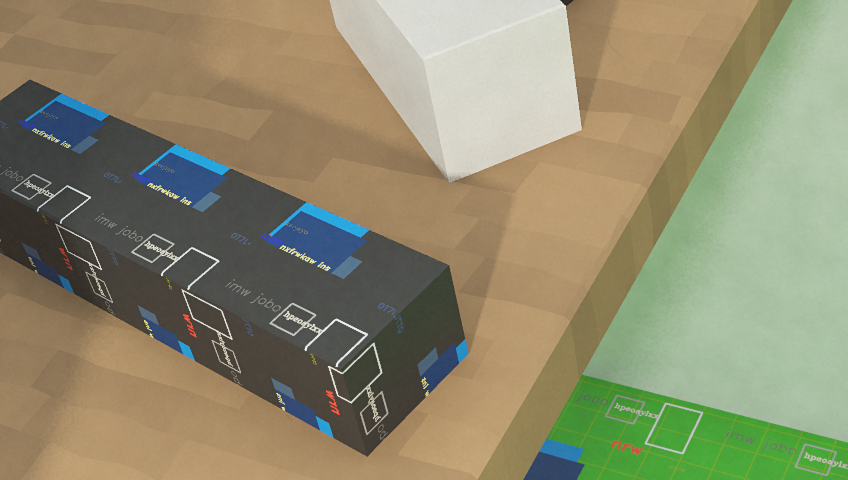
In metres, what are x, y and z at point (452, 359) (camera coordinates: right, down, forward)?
(0.008, 0.035, 0.456)

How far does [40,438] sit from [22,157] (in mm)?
99

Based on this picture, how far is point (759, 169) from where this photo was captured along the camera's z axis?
1400 mm

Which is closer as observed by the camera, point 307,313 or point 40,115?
point 307,313

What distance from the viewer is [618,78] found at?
1.806 ft

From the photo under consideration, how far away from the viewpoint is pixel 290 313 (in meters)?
0.433

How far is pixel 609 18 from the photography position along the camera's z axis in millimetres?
579

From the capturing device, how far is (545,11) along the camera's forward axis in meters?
0.497

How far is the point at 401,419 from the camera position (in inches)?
17.53

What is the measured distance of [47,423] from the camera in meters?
0.471

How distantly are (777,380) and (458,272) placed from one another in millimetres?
1149

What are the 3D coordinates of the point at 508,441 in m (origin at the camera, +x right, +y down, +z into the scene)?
(0.024, 0.057, 0.443)

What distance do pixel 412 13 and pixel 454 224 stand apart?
70 millimetres

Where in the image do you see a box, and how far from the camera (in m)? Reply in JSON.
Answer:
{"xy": [226, 267], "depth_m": 0.452}

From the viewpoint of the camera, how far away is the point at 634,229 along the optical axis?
50.3cm

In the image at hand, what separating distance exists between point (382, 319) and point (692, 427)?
1.261 metres

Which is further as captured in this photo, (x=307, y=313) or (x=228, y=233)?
(x=228, y=233)

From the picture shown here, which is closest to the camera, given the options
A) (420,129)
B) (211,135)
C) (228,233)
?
(228,233)
